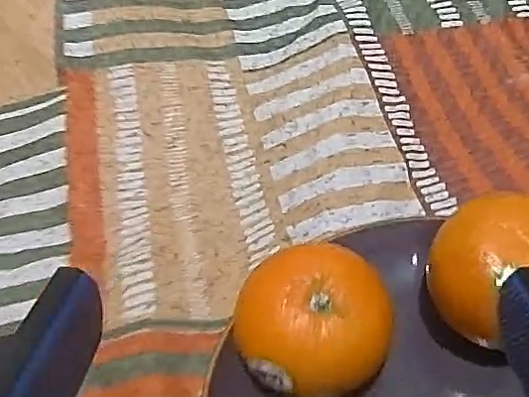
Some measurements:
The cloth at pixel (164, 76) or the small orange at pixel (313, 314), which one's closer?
The small orange.
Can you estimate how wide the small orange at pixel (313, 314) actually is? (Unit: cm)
6.2 cm.
